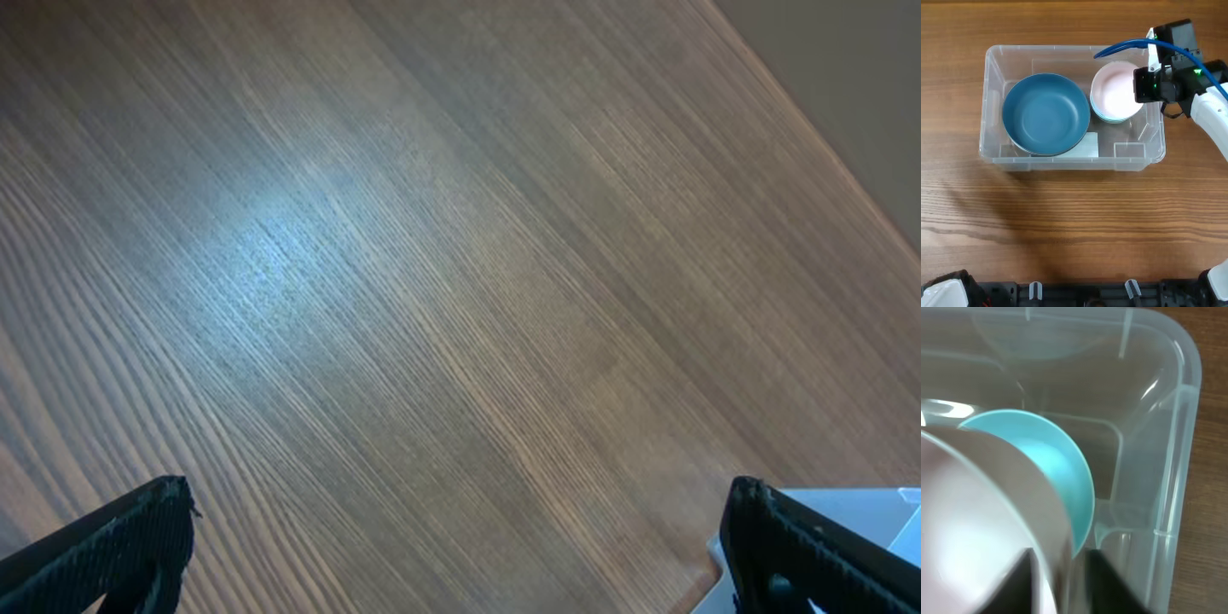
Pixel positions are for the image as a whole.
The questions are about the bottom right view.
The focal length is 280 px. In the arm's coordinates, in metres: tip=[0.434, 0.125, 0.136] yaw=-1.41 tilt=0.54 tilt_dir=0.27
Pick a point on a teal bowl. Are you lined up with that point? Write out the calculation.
Teal bowl: pixel (1045, 453)
Where the gripper would land: (1080, 517)
Gap right in the picture: about -0.021 m
Gap up in the picture: about 0.048 m
Picture right, in the arm's axes = (cos(yaw), sin(yaw)) = (cos(-1.41), sin(-1.41)) = (0.160, -0.987)
Picture up, in the arm's axes = (-sin(yaw), cos(yaw)) = (0.987, 0.160)
Move = gap right * picture right + gap up * picture up = -0.021 * (0.160, -0.987) + 0.048 * (0.987, 0.160) = (0.044, 0.028) m
New position = tip + move = (0.434, 0.125) + (0.044, 0.028) = (0.478, 0.153) m
Length of the move = sqrt(0.044^2 + 0.028^2) = 0.052 m
Lined up (within 0.02 m)? 0.052 >= 0.02, so no
